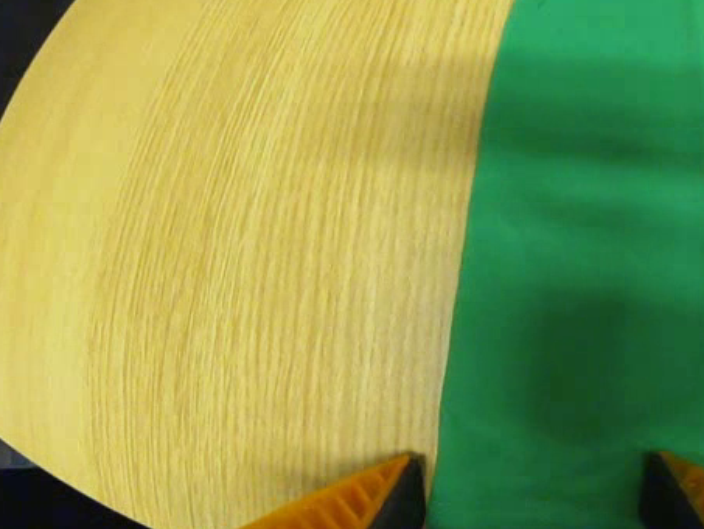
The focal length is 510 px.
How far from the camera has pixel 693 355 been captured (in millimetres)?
117

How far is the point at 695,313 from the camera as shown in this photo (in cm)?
12.0

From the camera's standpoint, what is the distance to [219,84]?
0.705 ft

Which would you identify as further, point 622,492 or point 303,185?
point 303,185

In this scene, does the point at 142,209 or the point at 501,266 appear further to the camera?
the point at 142,209

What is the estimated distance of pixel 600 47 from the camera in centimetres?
15.0

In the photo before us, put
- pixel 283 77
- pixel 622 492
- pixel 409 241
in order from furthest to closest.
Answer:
pixel 283 77, pixel 409 241, pixel 622 492

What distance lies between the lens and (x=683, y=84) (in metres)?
0.135

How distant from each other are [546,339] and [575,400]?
0.023m

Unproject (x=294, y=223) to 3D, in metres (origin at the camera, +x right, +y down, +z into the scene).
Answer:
(-0.021, -0.017, 0.181)

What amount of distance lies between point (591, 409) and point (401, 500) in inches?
2.49

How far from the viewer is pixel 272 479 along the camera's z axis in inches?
6.54

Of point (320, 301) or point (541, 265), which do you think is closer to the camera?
point (541, 265)

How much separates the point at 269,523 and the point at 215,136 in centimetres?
16.7

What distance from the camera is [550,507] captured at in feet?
0.410

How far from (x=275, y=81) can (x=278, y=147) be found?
3.8 centimetres

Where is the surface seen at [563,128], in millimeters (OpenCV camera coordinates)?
(67, -53, 149)

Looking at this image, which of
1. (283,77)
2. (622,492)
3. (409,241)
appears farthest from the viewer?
(283,77)

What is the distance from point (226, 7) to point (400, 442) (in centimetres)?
25.2

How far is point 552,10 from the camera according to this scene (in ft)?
0.532

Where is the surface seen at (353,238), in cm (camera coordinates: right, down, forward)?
(0.0, -1.0, 17.1)

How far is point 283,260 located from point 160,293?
0.062 meters

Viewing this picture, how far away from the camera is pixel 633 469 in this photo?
11.8 cm
